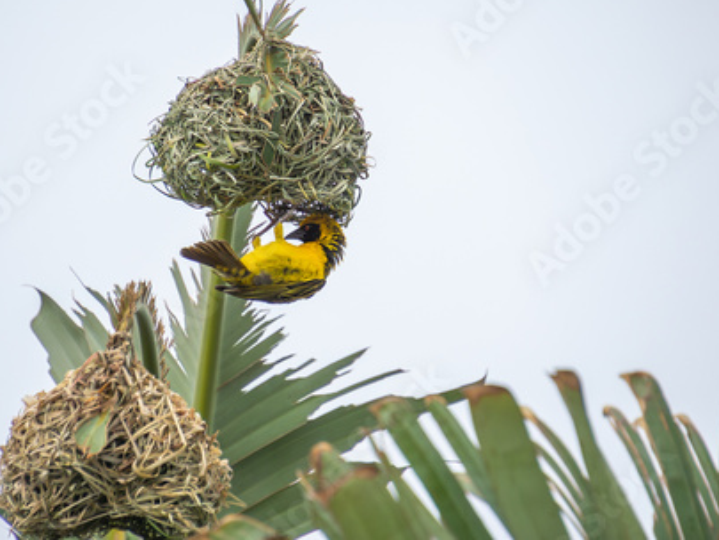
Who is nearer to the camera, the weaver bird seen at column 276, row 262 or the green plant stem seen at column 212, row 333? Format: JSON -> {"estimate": "weaver bird"}
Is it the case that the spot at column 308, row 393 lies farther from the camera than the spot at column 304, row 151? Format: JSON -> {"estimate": true}
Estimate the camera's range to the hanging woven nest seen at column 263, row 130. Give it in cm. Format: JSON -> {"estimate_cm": 117.2}
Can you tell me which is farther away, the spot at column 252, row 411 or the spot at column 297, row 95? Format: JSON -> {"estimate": "spot at column 252, row 411"}
